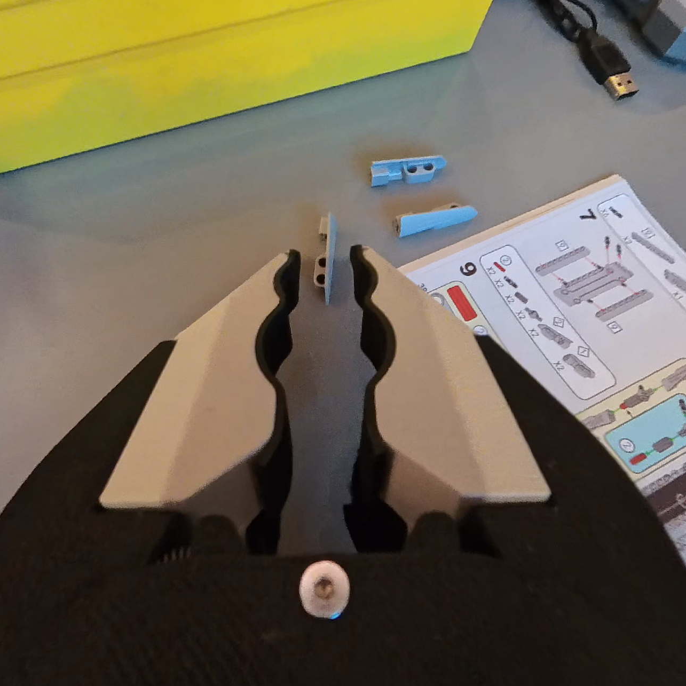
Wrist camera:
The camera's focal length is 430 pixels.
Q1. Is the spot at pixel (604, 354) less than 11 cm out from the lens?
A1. No

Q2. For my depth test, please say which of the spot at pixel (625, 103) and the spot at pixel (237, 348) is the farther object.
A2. spot at pixel (625, 103)

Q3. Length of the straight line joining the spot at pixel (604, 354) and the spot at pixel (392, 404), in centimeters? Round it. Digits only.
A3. 14

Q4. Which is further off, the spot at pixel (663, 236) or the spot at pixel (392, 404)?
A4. spot at pixel (663, 236)

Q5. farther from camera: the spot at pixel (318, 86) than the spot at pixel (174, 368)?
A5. Yes

